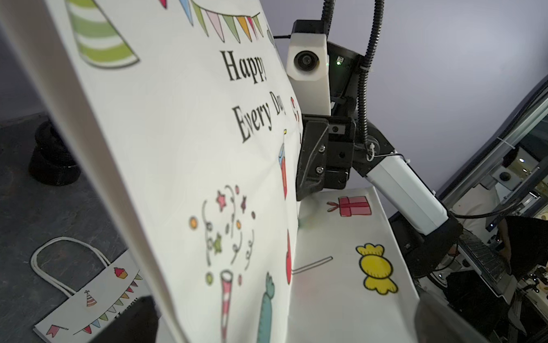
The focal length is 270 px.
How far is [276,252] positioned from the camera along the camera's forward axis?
14.6 centimetres

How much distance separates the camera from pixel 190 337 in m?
0.076

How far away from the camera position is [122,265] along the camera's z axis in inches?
22.01

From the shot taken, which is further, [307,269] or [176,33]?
[307,269]

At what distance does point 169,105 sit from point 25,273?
22.00 inches

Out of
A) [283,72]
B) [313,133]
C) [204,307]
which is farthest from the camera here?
[313,133]

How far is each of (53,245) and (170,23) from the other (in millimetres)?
586

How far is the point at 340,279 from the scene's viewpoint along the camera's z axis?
0.178 m

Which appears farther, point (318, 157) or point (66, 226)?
point (66, 226)

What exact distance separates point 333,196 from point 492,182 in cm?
69.7

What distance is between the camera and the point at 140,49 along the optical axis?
0.070m

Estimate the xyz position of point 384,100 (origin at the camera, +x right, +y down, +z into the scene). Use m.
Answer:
(0.286, -0.174, 0.698)

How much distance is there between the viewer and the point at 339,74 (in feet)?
0.972

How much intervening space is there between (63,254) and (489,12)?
3.304ft

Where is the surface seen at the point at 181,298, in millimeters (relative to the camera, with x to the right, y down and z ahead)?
(-23, 29, 71)

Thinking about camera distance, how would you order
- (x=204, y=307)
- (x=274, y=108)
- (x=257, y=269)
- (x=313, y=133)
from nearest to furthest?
(x=204, y=307) < (x=257, y=269) < (x=274, y=108) < (x=313, y=133)

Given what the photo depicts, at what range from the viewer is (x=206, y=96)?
3.93 inches

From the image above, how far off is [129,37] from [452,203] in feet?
2.851

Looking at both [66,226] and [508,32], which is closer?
[66,226]

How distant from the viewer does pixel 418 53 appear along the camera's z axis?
652 mm

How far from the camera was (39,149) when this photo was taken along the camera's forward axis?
567 mm

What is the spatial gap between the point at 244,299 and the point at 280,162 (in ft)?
0.261

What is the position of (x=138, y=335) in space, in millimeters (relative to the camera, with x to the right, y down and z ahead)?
(-42, 47, 89)
